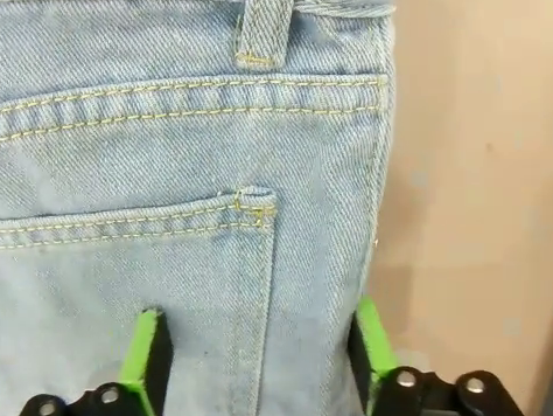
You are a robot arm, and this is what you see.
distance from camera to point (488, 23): 134 mm
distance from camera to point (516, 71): 139 mm
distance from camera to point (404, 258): 156 mm
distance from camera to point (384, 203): 149 mm
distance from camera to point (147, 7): 91 mm
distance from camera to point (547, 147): 148 mm
